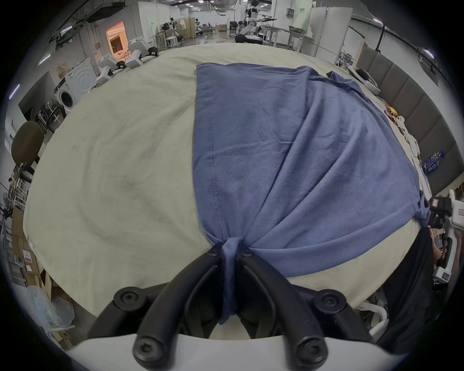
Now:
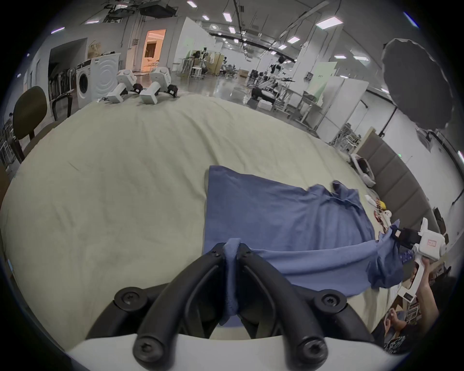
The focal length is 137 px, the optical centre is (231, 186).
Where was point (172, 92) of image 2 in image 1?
[153, 53]
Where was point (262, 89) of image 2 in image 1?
[245, 35]
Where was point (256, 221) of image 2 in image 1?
[244, 78]
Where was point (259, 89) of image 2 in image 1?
[243, 35]
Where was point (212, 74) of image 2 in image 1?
[189, 38]
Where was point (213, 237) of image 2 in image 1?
[204, 88]
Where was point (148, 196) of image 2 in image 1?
[149, 91]
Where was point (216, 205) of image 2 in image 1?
[206, 76]
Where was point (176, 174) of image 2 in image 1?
[170, 76]
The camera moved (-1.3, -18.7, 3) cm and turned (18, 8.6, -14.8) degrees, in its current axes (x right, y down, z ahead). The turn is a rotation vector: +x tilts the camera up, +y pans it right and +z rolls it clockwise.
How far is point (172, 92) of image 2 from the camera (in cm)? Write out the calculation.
Match in image 1: (153, 53)
Lens distortion: too large to triangulate
Depth ≈ 57.4 cm
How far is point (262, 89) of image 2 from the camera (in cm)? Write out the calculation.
Match in image 1: (245, 35)
Lens distortion: too large to triangulate
Depth ≈ 316.6 cm
